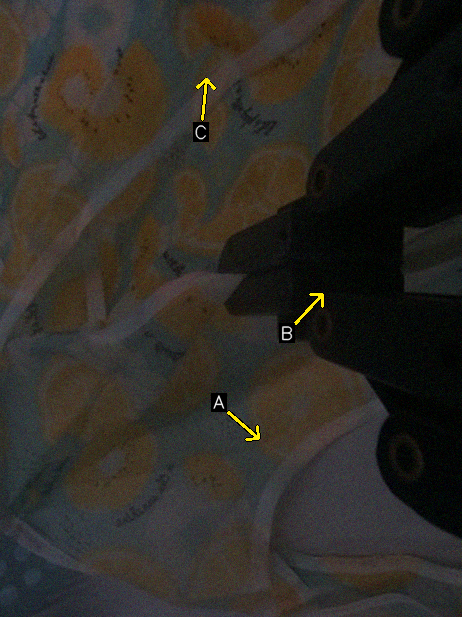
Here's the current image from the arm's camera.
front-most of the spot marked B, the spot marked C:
the spot marked B
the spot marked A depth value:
0.20 metres
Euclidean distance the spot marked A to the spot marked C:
0.17 metres
